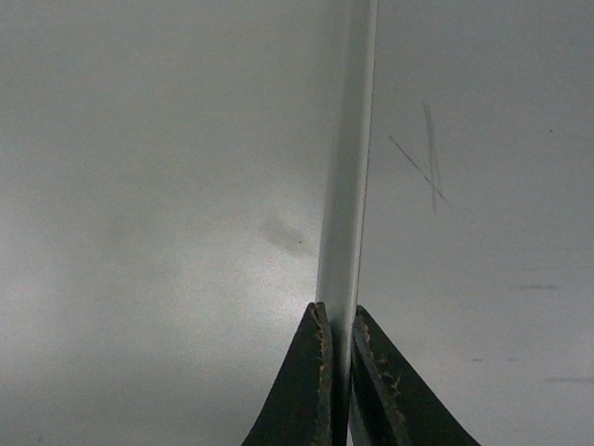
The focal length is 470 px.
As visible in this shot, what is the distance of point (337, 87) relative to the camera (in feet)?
0.443

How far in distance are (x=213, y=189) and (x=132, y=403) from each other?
5.7cm

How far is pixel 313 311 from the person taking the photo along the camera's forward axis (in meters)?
0.091

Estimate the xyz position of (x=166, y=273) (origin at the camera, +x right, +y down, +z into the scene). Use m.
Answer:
(-0.033, 0.013, 0.117)

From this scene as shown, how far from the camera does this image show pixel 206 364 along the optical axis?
11.2 cm

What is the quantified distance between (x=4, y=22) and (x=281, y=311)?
0.142 m

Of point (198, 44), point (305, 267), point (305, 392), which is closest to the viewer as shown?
point (305, 392)

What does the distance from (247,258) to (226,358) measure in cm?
2.5

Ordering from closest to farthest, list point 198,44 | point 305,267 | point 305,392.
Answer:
point 305,392 < point 305,267 < point 198,44

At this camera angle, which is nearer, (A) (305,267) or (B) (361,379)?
(B) (361,379)

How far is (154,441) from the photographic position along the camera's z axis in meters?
0.110

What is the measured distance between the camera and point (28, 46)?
0.504ft

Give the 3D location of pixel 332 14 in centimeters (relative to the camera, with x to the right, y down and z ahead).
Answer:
(1.1, -6.3, 13.9)

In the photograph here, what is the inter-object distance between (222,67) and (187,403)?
0.093 meters

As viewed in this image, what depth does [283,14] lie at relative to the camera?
0.139 metres

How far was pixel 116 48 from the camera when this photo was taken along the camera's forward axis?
0.148m

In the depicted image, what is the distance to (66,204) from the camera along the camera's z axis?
12.8cm

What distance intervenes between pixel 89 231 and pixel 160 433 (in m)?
0.055

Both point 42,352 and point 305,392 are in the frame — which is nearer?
point 305,392

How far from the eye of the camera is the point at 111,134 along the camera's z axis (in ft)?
0.436

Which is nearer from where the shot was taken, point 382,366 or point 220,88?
point 382,366

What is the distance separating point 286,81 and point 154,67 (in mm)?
42

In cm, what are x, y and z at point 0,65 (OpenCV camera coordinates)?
(-10.0, -5.3, 15.3)
